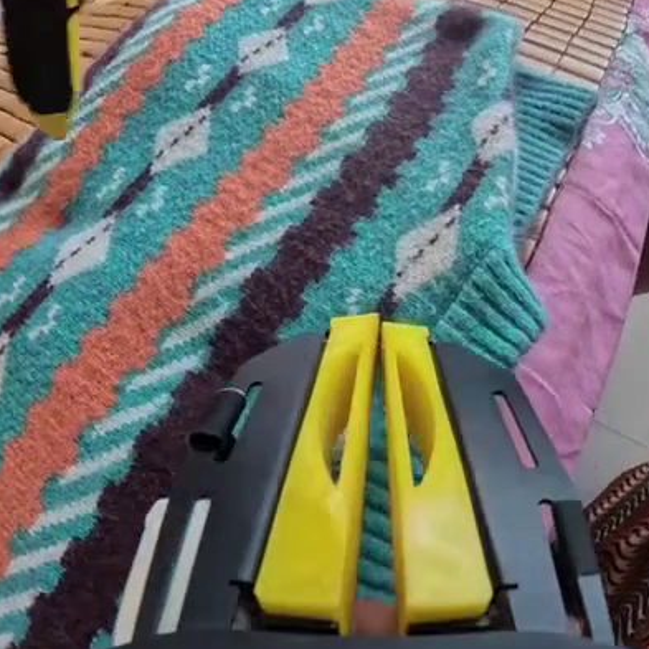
the spot at pixel column 104, row 445 range from camera (centimeters)	17.8
the spot at pixel column 266, row 456 depth estimate (centimeters)	8.3
the spot at pixel column 436, row 93 depth from viewpoint (centimeters)	24.0
the spot at pixel column 601, row 53 z-depth (centimeters)	33.2
measured distance the spot at pixel column 565, row 47 to the spot at pixel column 61, row 509 (centimeters)	48.8
